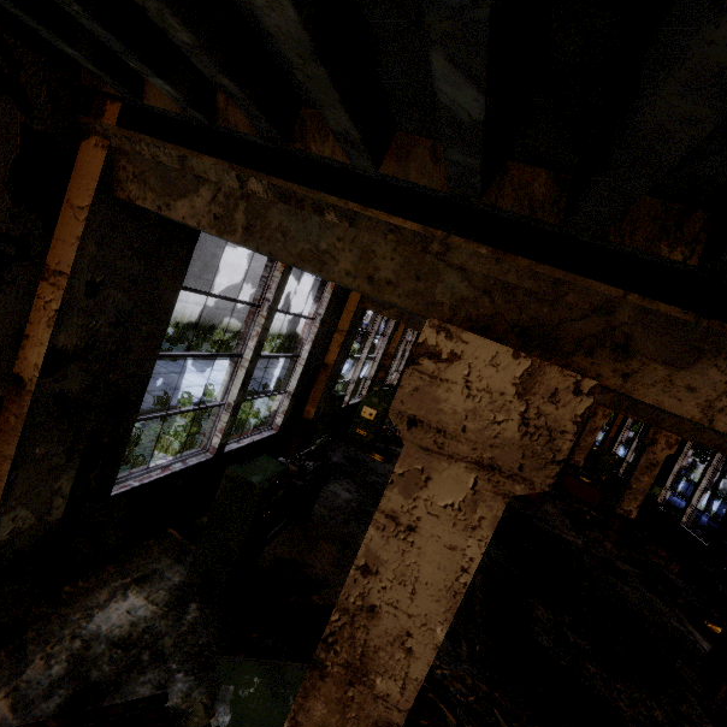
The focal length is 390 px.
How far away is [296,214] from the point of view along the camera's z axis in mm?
2147

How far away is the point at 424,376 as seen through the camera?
76.1 inches

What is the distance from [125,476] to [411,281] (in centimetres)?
425

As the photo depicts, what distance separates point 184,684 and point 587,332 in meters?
4.56

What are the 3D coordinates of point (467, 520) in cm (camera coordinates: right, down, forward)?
(50, 76, 189)

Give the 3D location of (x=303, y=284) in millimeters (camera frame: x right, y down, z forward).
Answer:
(-4341, -5759, 27834)

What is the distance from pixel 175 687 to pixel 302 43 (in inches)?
193

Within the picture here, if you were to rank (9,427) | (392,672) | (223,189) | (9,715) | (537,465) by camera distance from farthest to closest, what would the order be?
(9,715) → (9,427) → (223,189) → (392,672) → (537,465)

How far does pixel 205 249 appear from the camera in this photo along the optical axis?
696 inches

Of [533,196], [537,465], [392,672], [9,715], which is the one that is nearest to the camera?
[533,196]

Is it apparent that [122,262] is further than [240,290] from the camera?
No

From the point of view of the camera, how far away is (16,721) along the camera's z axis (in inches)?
116

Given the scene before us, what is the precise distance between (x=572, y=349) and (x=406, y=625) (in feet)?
5.26

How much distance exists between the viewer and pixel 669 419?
683 cm

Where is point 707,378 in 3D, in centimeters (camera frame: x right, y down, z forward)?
(148, 6, 167)

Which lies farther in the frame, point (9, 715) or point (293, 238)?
point (9, 715)

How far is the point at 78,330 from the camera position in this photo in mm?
2794

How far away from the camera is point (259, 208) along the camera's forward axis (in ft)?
7.30

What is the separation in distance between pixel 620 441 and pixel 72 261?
2611cm

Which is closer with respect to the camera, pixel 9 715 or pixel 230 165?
pixel 230 165

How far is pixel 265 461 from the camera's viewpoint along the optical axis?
5041 millimetres

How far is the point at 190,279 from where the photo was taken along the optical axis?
17609mm

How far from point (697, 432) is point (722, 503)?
140 feet
